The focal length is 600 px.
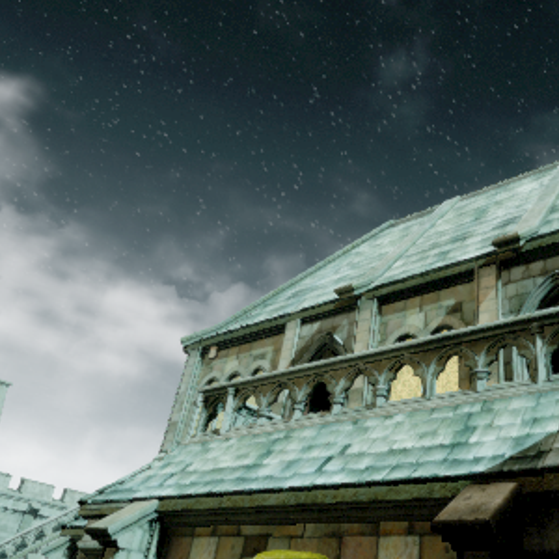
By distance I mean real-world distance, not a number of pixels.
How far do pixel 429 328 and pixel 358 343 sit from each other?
1948mm

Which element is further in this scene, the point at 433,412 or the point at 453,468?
the point at 433,412

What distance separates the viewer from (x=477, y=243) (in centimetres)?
1383

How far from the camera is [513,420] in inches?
299

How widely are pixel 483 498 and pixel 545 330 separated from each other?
10.2 feet

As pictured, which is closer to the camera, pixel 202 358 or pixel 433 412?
pixel 433 412

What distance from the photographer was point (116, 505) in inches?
480

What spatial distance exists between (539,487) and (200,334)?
48.1 ft

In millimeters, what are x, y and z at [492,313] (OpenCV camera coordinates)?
(4445, 719, 11818)

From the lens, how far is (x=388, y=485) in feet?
25.4

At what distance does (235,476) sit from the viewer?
34.3ft

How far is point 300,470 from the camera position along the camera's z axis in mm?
9409

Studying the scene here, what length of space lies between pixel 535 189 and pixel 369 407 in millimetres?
9377

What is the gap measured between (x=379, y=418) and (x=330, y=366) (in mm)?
1946

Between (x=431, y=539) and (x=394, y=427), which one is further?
(x=394, y=427)

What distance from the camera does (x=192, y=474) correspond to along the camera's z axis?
38.1 feet

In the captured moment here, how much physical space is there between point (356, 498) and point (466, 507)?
6.72 feet

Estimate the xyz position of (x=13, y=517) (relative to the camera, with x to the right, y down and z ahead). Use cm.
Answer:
(-1615, 1483, 4220)

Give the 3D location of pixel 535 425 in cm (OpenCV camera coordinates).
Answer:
(326, 185, 722)

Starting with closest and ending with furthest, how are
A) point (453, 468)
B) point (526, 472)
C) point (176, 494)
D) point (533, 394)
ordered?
1. point (526, 472)
2. point (453, 468)
3. point (533, 394)
4. point (176, 494)

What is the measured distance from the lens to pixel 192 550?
10.5m

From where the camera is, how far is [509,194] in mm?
16977

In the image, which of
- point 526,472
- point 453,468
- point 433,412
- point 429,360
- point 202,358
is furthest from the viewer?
point 202,358
